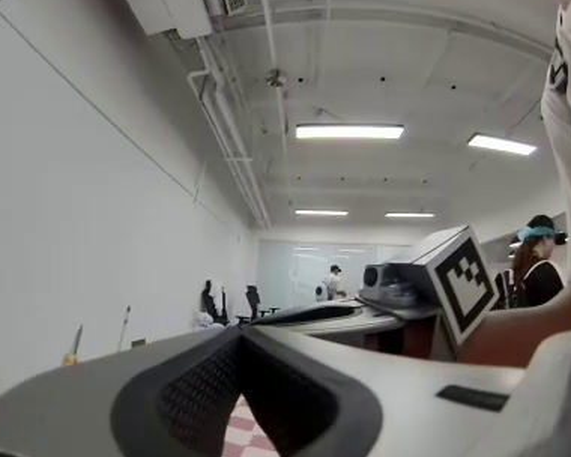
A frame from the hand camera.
**Question:** Which of the spot at pixel x=116, y=230 and the spot at pixel x=182, y=278 is the camera farther from?
[1] the spot at pixel x=116, y=230 [2] the spot at pixel x=182, y=278
**Answer:** 2

**Question:** Figure out whether the spot at pixel x=101, y=313 or the spot at pixel x=347, y=36 is nearer the camera.
[1] the spot at pixel x=347, y=36 [2] the spot at pixel x=101, y=313
**Answer:** 2

**Question:** How far away does the spot at pixel x=38, y=208 sit from the point where this was shot?
[1] 33.2 centimeters [2] 68.3 centimeters [3] 97.9 centimeters [4] 47.7 centimeters
**Answer:** 2

**Question:** Which is closest to the camera between the spot at pixel x=230, y=11 and the spot at pixel x=59, y=110?
[1] the spot at pixel x=59, y=110 [2] the spot at pixel x=230, y=11
**Answer:** 1

**Question:** What distance separates the spot at pixel x=230, y=11 from the spot at pixel x=59, y=110?
[1] 59.8 centimeters [2] 119.3 centimeters
**Answer:** 2

